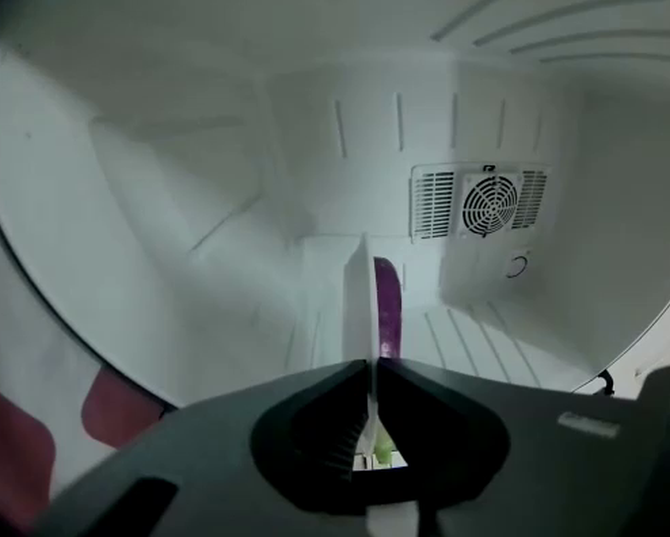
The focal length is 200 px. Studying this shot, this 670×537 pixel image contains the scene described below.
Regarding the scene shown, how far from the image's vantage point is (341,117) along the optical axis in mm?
166

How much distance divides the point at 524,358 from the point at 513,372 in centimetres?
3.0

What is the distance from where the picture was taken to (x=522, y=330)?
23.2 centimetres

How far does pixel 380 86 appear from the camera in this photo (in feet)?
0.47

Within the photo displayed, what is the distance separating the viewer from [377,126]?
169mm

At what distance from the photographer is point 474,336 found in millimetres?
252

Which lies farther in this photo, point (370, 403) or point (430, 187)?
point (430, 187)

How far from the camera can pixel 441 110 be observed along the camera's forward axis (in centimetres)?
15.2

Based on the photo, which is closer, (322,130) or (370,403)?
(370,403)

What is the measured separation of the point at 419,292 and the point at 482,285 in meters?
0.12

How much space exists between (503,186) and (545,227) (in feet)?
0.36

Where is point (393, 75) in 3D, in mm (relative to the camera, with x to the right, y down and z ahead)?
(48, -175, 137)

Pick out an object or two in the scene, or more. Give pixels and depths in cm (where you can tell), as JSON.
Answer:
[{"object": "back wall", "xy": [373, 151], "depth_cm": 18.5}, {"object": "white fridge", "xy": [171, 83]}, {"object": "white plate", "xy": [360, 305]}, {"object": "fan vent", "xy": [484, 202], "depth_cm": 20.8}, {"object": "purple eggplant", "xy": [387, 305]}]

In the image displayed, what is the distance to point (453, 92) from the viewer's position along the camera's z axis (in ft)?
0.45

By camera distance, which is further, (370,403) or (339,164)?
(339,164)

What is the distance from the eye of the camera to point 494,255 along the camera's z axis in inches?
10.13

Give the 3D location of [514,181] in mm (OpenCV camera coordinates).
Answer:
(220, -110, 185)

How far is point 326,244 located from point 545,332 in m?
0.36
